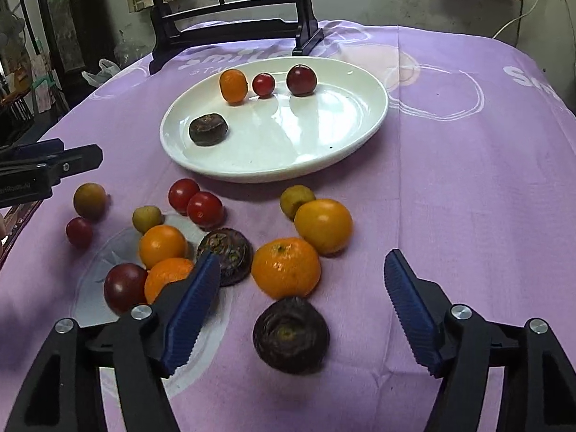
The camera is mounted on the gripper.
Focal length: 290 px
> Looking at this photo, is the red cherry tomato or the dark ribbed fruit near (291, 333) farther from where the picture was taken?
red cherry tomato
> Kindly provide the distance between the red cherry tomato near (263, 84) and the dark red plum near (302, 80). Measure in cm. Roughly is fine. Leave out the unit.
5
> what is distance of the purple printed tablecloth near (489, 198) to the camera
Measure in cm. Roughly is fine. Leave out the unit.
21
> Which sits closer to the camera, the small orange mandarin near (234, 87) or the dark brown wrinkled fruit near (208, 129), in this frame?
dark brown wrinkled fruit
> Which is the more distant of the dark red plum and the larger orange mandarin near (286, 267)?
dark red plum
